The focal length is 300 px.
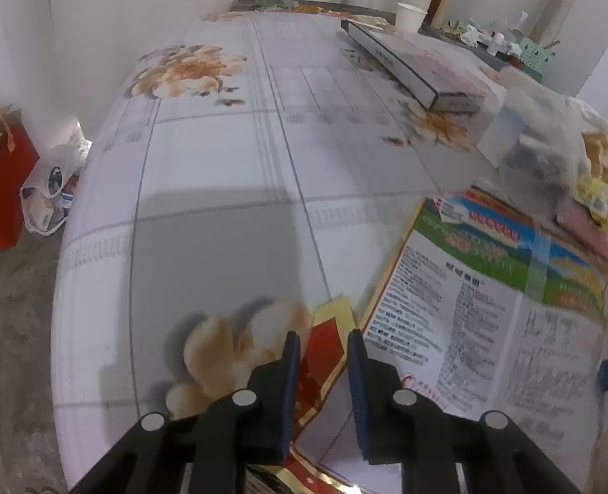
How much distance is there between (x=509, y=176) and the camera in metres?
0.23

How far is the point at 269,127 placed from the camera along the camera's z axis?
0.21 m

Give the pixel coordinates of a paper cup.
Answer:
(411, 16)

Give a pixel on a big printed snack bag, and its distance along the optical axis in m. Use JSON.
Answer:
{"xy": [491, 293], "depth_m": 0.126}

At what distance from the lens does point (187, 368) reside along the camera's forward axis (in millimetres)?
117

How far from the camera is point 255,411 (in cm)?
6.3

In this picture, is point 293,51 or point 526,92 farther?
point 293,51

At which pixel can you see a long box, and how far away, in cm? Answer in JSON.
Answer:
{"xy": [418, 70], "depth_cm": 25.4}

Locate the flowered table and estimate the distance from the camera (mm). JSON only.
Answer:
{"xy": [234, 177], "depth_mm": 177}

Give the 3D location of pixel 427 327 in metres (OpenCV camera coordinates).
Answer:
(0.057, 0.037, 0.128)

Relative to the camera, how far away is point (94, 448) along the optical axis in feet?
0.29

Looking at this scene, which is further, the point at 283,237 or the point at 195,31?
the point at 195,31

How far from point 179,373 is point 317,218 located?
0.11m

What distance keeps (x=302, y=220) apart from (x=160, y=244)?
0.259ft

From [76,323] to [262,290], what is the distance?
103 mm

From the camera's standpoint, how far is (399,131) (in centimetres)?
22.9

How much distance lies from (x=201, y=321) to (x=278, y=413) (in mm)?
77

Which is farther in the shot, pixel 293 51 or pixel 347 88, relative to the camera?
pixel 293 51

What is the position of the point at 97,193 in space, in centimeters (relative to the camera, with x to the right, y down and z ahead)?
(-13.5, -3.8, 16.1)

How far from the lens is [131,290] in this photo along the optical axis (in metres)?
0.13

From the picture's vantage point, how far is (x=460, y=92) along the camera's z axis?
245mm
